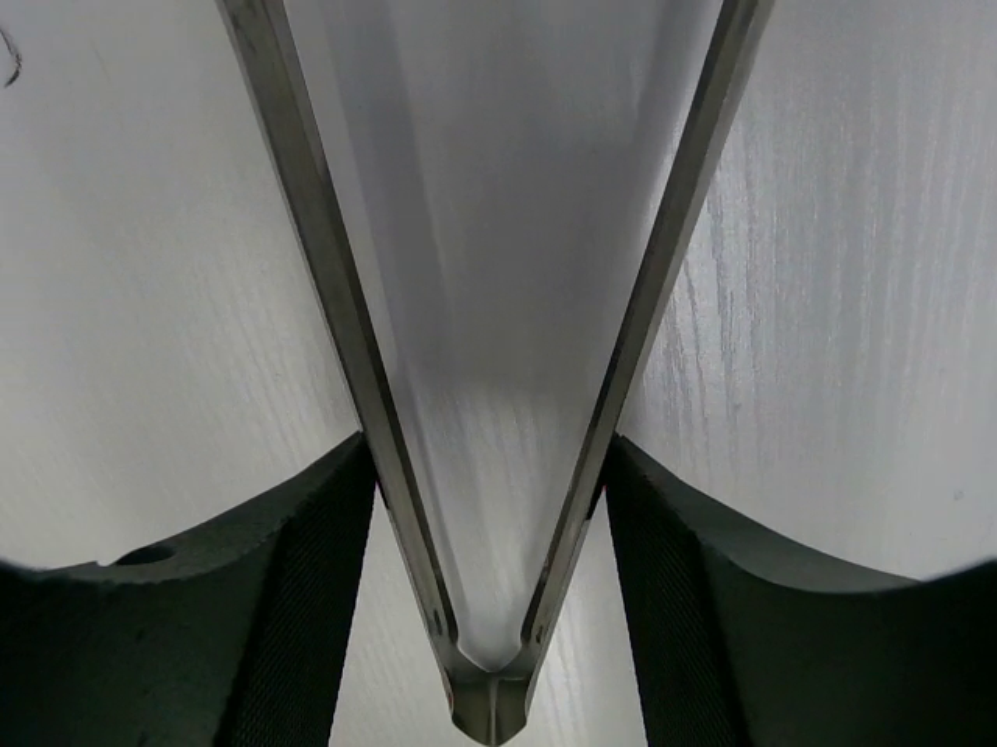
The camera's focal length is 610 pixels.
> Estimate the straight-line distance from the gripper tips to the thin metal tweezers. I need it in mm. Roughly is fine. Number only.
93
